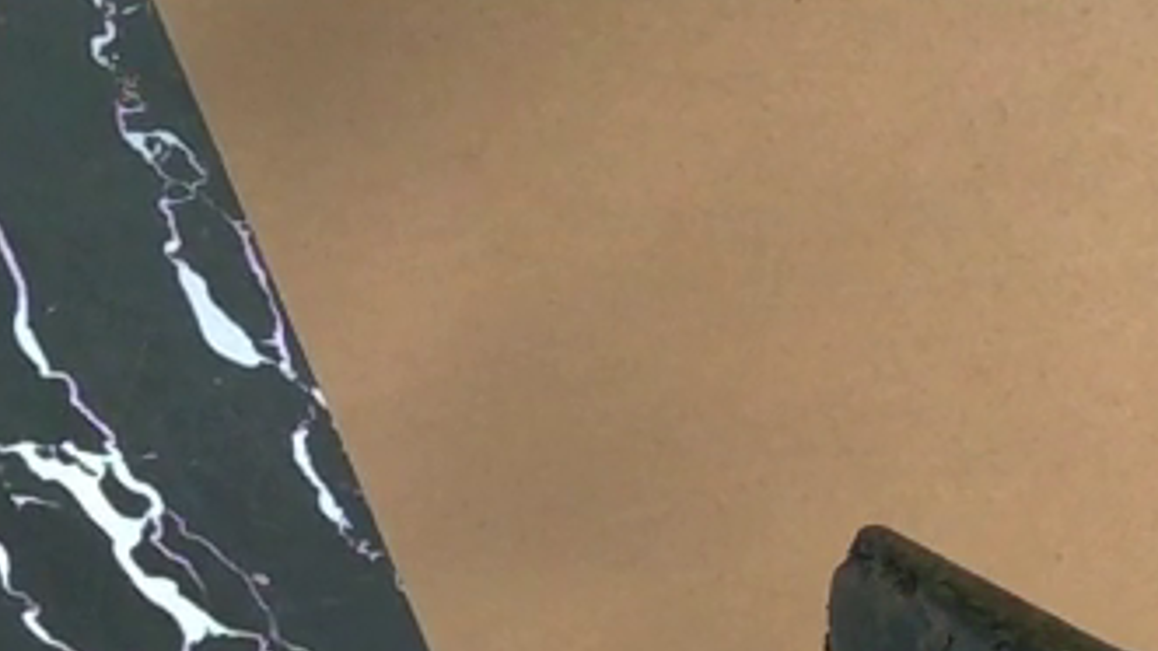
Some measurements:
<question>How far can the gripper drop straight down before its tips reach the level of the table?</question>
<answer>The drop is 5 inches.</answer>
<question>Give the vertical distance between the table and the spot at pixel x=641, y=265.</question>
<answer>It's 0 inches up.</answer>
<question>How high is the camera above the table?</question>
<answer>It's 10 inches up.</answer>
